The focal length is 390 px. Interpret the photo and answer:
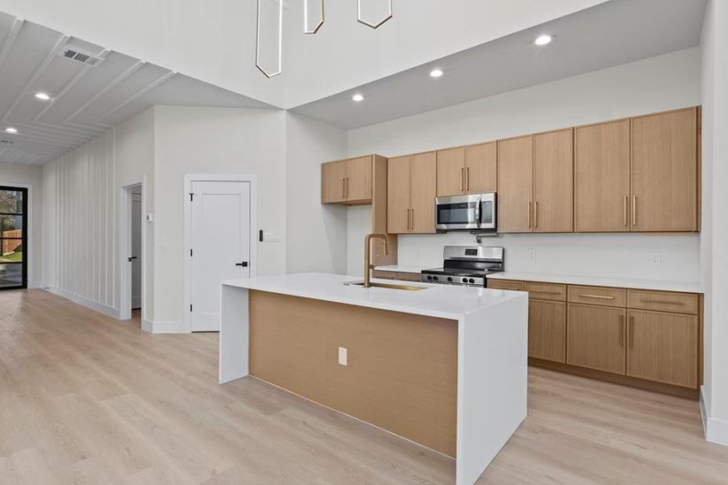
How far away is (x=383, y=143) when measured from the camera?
554cm

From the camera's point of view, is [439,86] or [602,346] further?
[439,86]

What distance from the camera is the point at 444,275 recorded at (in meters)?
4.15

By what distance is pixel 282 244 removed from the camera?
5.10 metres

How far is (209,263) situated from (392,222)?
241 centimetres

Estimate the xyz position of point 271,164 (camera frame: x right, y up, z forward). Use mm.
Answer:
(-1210, 1015, 5133)

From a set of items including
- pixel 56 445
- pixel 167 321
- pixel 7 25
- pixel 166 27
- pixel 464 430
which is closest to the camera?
pixel 464 430

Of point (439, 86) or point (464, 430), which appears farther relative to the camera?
point (439, 86)

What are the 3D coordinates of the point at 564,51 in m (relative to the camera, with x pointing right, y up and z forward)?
(1.74, 1.66, 3.42)

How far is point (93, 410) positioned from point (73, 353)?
172 centimetres

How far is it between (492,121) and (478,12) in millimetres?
1420

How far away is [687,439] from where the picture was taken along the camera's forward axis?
237 centimetres

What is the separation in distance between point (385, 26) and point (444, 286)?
2774mm

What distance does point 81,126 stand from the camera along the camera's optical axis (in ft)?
19.4

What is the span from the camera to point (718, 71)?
7.67ft

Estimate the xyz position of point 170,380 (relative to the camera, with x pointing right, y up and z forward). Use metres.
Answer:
(-1.61, -1.15, 3.28)

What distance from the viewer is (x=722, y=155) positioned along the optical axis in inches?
91.6

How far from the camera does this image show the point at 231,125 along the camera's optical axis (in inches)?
201

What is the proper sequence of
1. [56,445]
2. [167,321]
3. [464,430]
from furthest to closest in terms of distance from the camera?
[167,321] > [56,445] > [464,430]

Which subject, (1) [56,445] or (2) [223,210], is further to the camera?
(2) [223,210]

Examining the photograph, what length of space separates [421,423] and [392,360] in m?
0.38

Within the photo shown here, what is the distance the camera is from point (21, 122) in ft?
18.8

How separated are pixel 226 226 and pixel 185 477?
11.6ft
